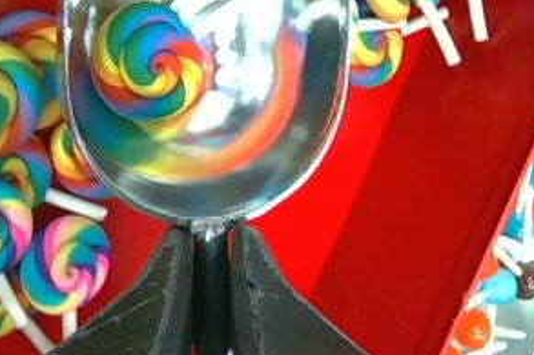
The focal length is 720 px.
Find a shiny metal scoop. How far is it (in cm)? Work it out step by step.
Location: (257, 133)
Endpoints: (70, 120), (334, 132)
Span in pixels = √((334 − 70)² + (132 − 120)²) = 264 px
Physical span ≈ 5.1 cm
Distance = focal length × physical span / span in pixels = 720 × 5.1 / 264 = 13.9 cm
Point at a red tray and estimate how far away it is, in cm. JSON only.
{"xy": [387, 233], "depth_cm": 21.5}
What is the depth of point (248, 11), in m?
0.14
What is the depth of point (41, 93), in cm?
16.4
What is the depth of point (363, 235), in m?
0.22
